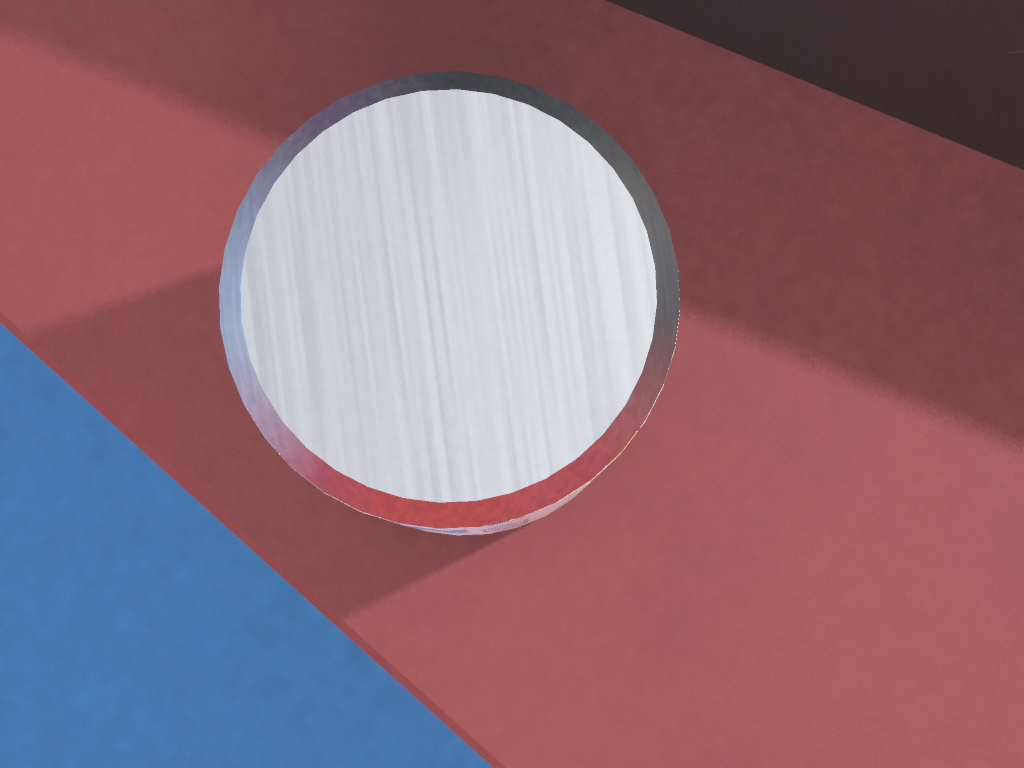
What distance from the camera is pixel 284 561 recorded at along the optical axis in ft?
1.341

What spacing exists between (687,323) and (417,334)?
0.123 metres

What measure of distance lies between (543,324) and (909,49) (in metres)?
0.114

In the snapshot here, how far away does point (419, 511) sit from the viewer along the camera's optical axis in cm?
30.2

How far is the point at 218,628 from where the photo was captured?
3.935 feet

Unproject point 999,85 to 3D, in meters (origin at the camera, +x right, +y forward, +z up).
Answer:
(0.094, 0.370, 0.058)

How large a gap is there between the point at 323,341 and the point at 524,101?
0.164 ft

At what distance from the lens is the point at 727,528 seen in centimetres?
40.9

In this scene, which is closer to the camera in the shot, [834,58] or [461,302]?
[461,302]

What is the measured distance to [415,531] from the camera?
40.9 cm

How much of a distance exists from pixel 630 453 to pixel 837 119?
8.6 centimetres

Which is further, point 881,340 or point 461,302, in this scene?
point 881,340

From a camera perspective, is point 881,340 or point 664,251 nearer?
point 664,251

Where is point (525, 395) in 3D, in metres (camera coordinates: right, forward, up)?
(0.002, 0.301, -0.002)

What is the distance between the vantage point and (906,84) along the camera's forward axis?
0.392 meters

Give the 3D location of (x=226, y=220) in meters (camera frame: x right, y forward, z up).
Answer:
(-0.062, 0.415, 0.035)

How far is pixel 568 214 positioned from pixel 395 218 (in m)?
0.027

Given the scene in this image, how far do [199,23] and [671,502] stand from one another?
0.147 metres

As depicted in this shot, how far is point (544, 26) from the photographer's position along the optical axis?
41.9 cm

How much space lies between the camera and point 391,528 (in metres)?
0.409

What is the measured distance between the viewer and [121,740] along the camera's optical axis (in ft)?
3.915
